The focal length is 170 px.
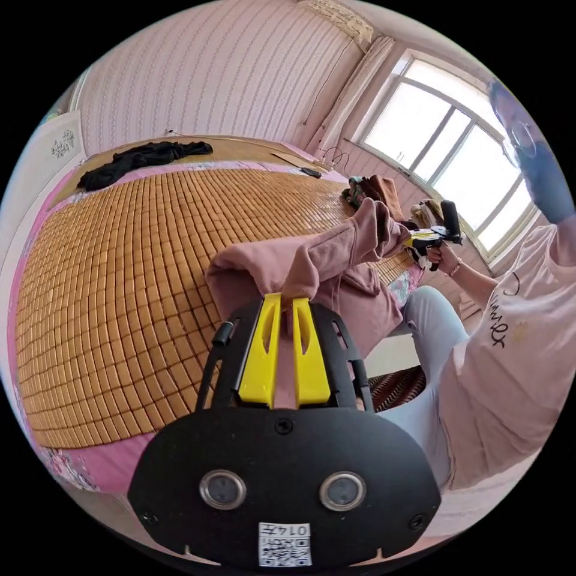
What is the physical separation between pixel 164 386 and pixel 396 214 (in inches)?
45.70

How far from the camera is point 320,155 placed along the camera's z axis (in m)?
1.707

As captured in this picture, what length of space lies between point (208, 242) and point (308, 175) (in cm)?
98.2

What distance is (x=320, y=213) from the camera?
2.279 ft

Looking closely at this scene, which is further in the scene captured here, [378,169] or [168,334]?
[378,169]

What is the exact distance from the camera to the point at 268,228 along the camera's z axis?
1.638 feet

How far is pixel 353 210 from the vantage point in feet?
2.892

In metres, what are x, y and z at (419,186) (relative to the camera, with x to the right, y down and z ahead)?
(1.433, -1.179, 1.304)

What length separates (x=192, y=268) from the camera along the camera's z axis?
12.91 inches

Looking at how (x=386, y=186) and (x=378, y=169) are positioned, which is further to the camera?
(x=378, y=169)

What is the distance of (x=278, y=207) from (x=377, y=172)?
1.820 meters

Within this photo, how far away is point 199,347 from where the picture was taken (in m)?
0.252

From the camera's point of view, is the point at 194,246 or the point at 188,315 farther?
the point at 194,246

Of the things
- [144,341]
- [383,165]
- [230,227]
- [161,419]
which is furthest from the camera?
[383,165]

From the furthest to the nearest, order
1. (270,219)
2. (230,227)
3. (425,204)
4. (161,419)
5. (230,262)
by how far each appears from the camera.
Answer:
1. (425,204)
2. (270,219)
3. (230,227)
4. (230,262)
5. (161,419)

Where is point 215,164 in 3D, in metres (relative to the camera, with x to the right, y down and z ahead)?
(-0.392, -0.684, 0.685)

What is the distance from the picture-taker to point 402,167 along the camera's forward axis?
1368mm

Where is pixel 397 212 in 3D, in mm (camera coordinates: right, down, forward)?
(637, -484, 812)

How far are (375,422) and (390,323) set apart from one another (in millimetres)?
513

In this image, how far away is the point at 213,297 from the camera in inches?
12.01

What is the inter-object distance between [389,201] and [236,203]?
839 millimetres

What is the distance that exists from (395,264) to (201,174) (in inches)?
38.07

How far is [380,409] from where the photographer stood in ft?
1.337
